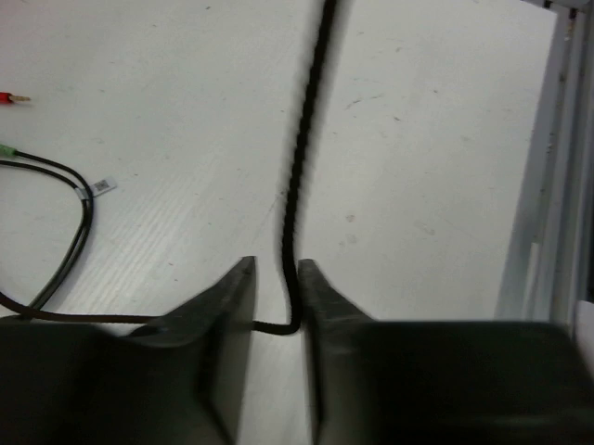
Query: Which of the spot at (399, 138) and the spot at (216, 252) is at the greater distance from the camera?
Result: the spot at (399, 138)
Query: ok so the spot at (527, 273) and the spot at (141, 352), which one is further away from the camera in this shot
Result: the spot at (527, 273)
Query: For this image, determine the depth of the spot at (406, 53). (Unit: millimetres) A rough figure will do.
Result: 322 mm
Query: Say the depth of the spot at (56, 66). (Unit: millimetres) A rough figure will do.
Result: 278 mm
